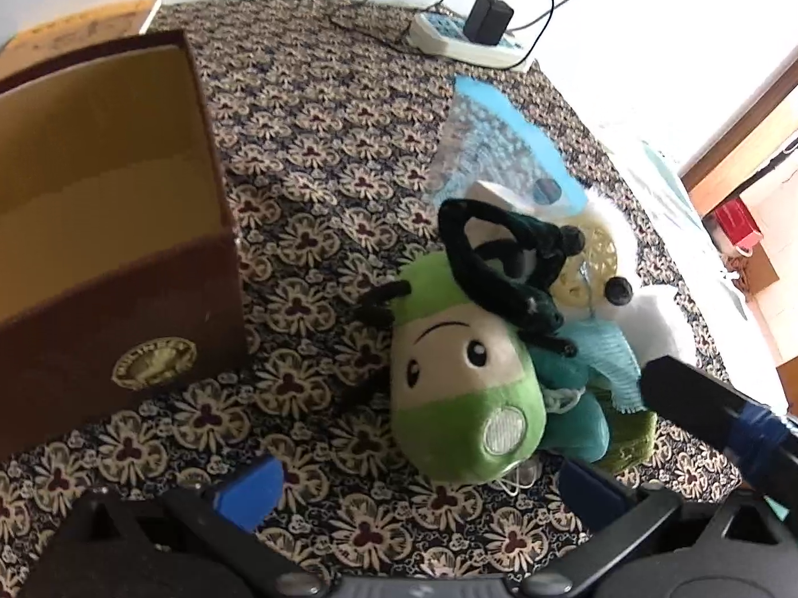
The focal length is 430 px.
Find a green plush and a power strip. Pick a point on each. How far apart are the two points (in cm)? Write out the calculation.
Green plush: at (467, 403), depth: about 18.9 cm
Power strip: at (432, 33), depth: about 42.5 cm
Offset in the image plane: about 42.8 cm
Depth offset = 42.5 - 18.9 = 23.6 cm
Total distance = sqrt(offset in the image plane^2 + depth offset^2) = sqrt(42.8^2 + 23.6^2) = 48.9 cm
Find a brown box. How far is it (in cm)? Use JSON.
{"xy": [97, 281], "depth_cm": 10.9}
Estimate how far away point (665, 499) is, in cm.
8.3
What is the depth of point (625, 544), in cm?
7.0
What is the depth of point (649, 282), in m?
0.39
